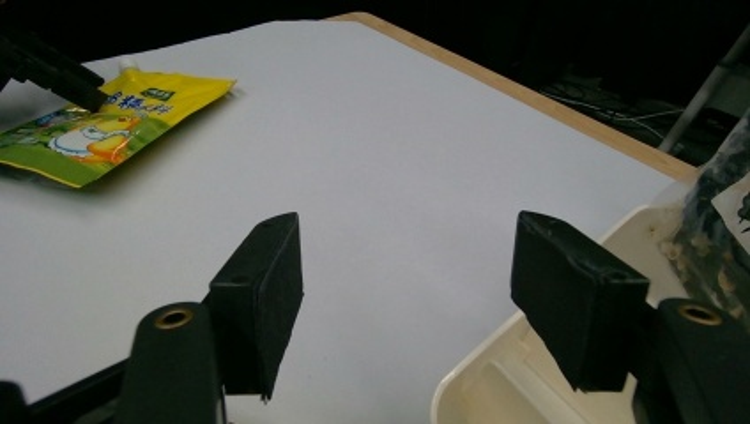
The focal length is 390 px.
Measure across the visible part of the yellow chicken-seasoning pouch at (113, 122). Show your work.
Real size ≈ 19.2 cm
Edge pixels: (24, 169), (200, 77)
Size in the image = √((200 - 24)² + (169 - 77)²) = 199 px
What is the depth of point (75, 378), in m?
0.208
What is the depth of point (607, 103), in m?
1.845
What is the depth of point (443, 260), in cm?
27.8
